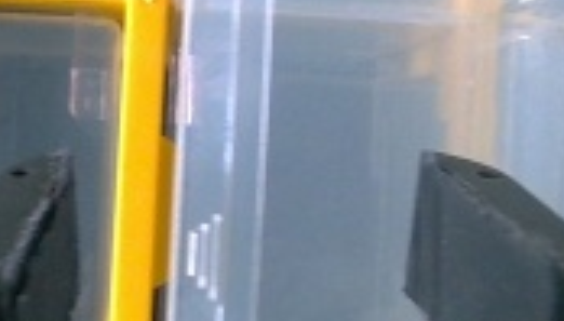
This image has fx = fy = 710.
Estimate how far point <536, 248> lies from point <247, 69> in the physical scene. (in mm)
52 mm.
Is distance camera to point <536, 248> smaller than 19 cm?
Yes.
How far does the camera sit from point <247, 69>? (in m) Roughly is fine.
0.11 m.
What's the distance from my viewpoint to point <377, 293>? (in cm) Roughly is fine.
20 cm.
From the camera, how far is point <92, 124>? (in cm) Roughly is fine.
21 cm.
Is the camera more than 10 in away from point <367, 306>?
No.
